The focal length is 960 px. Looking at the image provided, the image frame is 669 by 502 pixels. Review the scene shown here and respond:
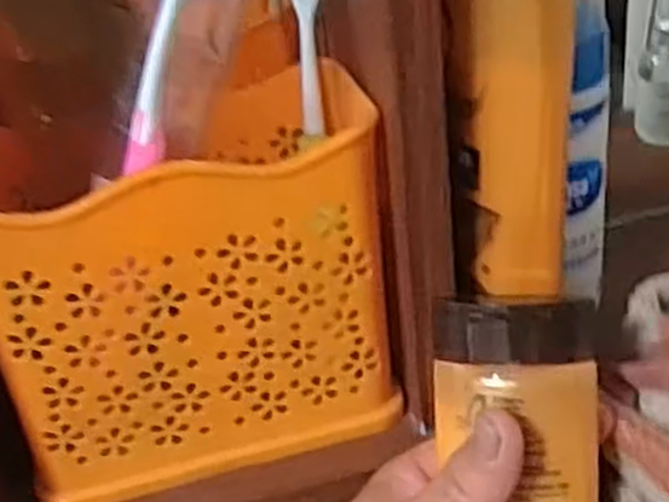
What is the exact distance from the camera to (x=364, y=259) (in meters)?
0.312

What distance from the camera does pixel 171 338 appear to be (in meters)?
0.306

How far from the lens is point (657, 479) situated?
299 mm

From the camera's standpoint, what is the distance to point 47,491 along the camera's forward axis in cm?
33.0

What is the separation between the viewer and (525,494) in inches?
11.23

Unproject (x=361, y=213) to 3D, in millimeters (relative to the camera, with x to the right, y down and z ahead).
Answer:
(8, -12, 302)

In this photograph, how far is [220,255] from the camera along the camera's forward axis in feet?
0.970

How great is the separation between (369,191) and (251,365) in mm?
72

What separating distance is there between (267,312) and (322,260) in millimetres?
25

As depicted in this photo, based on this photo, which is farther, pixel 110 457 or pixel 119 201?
pixel 110 457

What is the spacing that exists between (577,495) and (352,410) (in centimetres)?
8.8

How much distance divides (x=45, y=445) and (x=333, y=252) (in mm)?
114

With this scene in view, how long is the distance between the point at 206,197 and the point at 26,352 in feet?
0.241

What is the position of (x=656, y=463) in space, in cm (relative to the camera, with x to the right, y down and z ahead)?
(10.1, 6.7, 30.0)

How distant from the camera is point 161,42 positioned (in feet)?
0.895

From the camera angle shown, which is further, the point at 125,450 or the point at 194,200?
the point at 125,450

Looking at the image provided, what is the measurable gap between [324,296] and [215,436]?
6.4 cm

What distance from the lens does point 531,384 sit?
28.5cm

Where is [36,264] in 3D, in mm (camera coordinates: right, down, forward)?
(-86, 4, 280)

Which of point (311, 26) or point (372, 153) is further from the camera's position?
point (311, 26)

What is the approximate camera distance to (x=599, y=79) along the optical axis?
0.339 m
